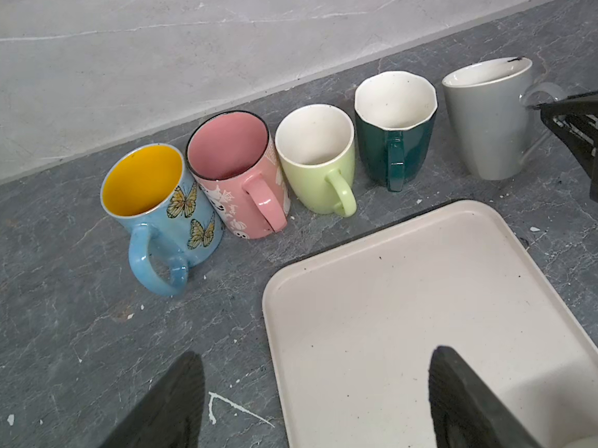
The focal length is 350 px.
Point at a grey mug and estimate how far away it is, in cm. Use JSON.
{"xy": [489, 123], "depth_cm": 33.8}
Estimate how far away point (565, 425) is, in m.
0.277
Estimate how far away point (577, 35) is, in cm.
54.1
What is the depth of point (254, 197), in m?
0.319
